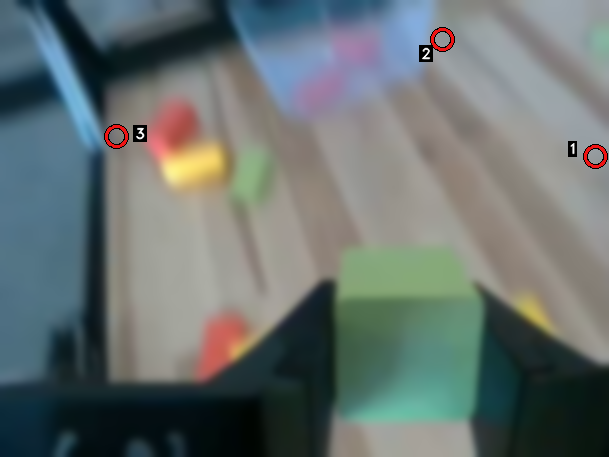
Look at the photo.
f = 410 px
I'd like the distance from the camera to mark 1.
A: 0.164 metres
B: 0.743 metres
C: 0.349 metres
C: 0.349 metres
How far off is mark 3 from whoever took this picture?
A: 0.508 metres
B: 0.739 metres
A: 0.508 metres
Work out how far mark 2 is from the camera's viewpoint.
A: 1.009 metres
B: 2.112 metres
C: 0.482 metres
C: 0.482 metres
